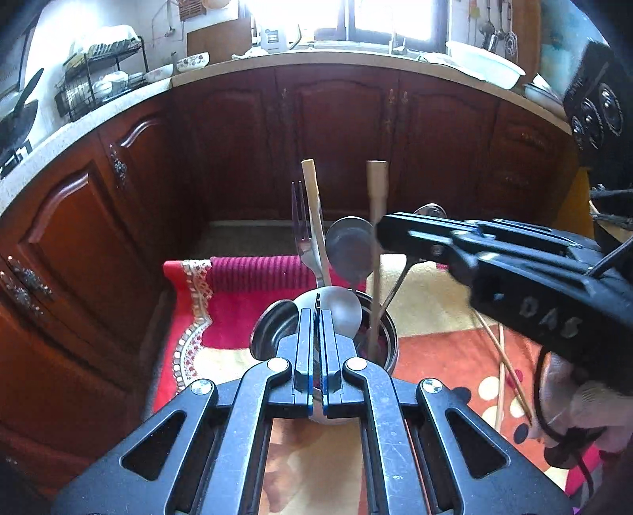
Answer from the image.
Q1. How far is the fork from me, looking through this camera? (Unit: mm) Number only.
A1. 175

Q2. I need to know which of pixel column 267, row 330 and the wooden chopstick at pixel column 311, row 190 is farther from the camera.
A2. wooden chopstick at pixel column 311, row 190

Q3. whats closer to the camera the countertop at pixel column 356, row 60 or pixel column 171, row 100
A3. countertop at pixel column 356, row 60

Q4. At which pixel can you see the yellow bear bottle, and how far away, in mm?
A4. No yellow bear bottle visible

